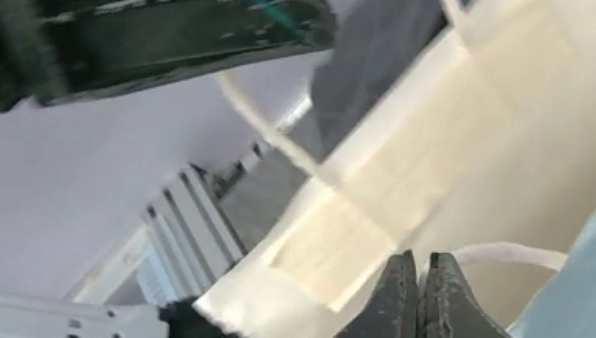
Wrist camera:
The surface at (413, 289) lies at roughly 116 millimeters from the camera.
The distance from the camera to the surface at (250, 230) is 754 millimeters.
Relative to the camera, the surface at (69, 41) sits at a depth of 203 millimeters.
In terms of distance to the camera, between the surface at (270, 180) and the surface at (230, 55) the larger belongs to the surface at (270, 180).
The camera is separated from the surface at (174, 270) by 796 millimeters.
